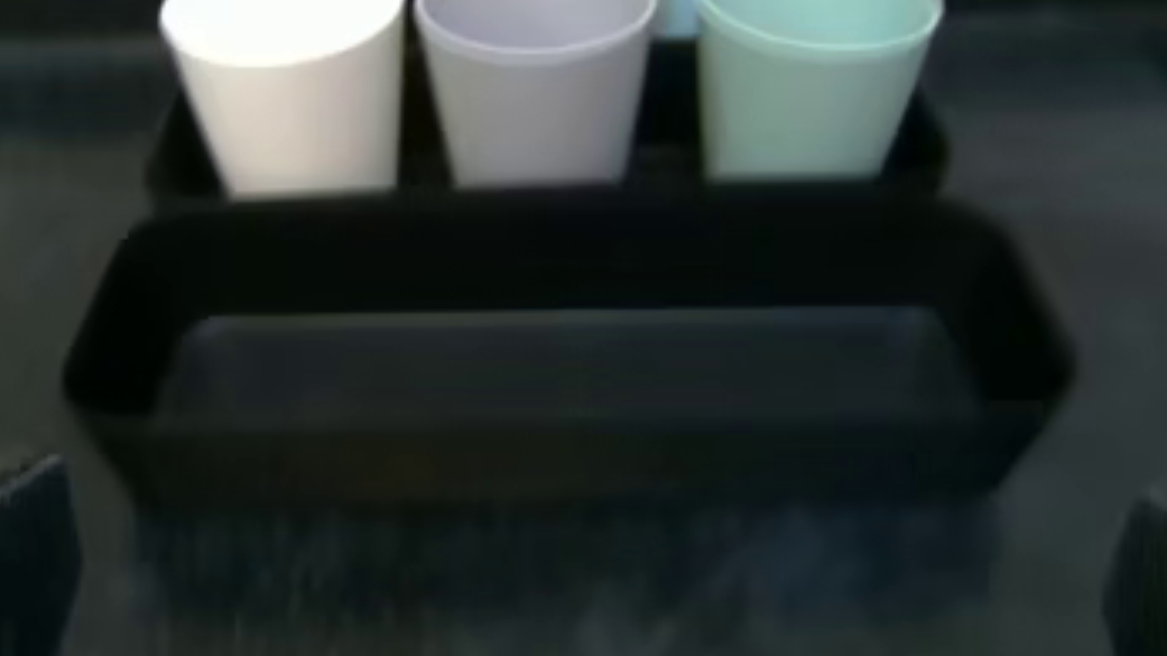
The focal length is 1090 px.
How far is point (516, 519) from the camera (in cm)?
29.1
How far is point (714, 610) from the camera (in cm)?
26.9
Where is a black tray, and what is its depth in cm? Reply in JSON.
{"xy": [472, 428], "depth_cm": 26.9}
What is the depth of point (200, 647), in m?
0.264
